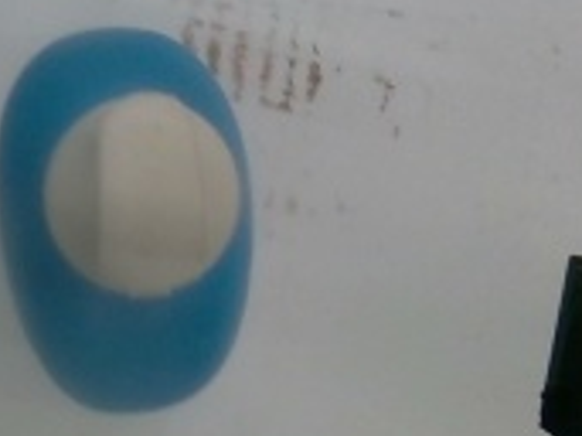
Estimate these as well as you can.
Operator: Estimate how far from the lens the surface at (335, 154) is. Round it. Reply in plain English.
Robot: It's 33 cm away.
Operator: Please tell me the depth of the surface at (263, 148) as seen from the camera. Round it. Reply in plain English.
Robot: Roughly 32 cm from the viewpoint.
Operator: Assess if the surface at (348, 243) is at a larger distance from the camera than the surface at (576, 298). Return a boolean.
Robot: true
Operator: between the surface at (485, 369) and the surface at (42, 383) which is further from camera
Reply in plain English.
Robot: I'd go with the surface at (485, 369).
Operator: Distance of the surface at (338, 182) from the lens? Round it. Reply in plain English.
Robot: Approximately 33 cm.
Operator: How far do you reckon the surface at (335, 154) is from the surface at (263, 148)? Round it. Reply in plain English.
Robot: Looks like 3 cm.
